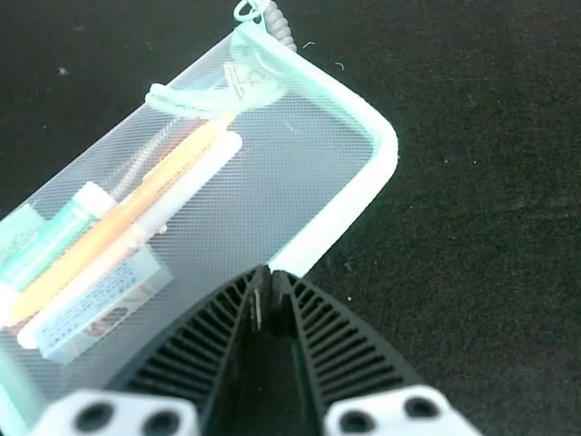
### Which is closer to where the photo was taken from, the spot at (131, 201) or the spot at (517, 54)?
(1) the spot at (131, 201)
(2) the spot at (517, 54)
1

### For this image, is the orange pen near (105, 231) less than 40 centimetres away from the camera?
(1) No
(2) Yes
2

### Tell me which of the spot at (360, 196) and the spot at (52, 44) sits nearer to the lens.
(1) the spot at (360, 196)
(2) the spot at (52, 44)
1

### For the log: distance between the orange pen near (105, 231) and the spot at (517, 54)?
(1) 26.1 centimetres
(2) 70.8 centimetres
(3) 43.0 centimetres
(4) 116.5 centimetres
1

